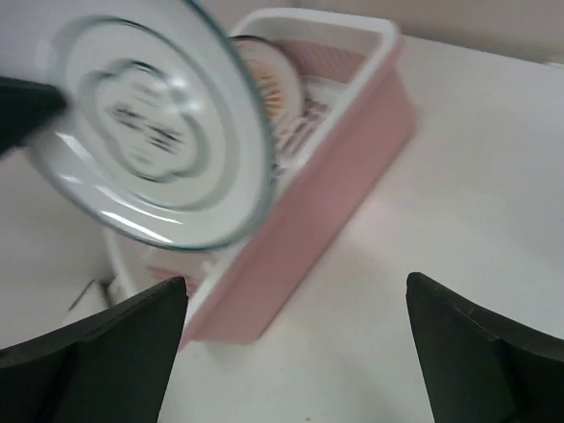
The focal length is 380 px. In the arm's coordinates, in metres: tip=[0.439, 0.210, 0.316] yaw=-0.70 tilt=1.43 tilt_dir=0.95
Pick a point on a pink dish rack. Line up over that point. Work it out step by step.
Pink dish rack: at (336, 149)
Going straight down, the gripper lands at: (464, 381)
Error right in the picture ≈ -0.056 m
Error up in the picture ≈ 0.221 m
Picture right, in the arm's axes = (cos(yaw), sin(yaw)) = (cos(-0.70), sin(-0.70)) = (0.765, -0.644)
Picture up, in the arm's axes = (-sin(yaw), cos(yaw)) = (0.644, 0.765)
Move = error right × picture right + error up × picture up = -0.056 × (0.765, -0.644) + 0.221 × (0.644, 0.765) = (0.099, 0.205) m
New position = tip + move = (0.439, 0.210) + (0.099, 0.205) = (0.538, 0.415) m
Length of the move = √(0.099² + 0.205²) = 0.228 m
Lined up to begin with (within 0.02 m)? 0.228 ≥ 0.02, so no
